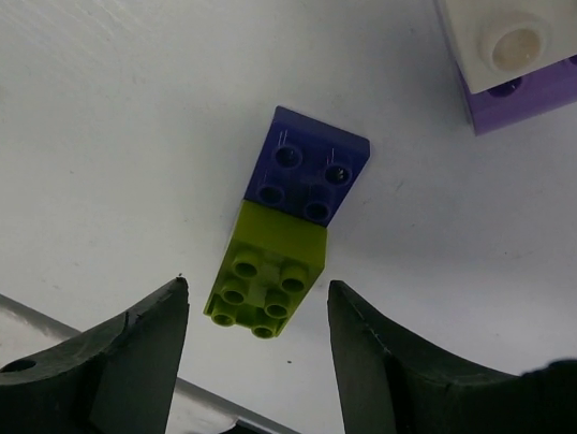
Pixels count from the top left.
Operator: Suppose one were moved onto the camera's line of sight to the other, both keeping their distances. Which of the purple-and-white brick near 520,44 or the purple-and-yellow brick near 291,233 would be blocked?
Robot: the purple-and-yellow brick
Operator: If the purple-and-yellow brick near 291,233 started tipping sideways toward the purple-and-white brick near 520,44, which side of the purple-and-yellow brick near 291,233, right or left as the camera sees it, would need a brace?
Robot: right
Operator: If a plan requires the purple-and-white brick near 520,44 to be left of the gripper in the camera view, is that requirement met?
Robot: no
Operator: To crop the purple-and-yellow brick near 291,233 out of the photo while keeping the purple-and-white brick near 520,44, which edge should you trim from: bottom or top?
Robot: bottom
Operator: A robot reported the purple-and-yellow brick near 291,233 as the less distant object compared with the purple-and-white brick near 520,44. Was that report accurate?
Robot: no
